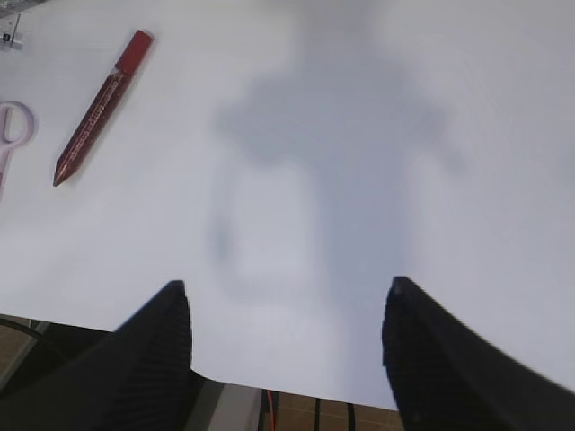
Could you tell me how far to the left or right the scissors is from the fingers, in centimetres? It's 20.2 centimeters left.
If the hand keeps moving straight where it points, how far until the fingertips are level with the scissors, in centimetres? About 23.7 centimeters along the axis.
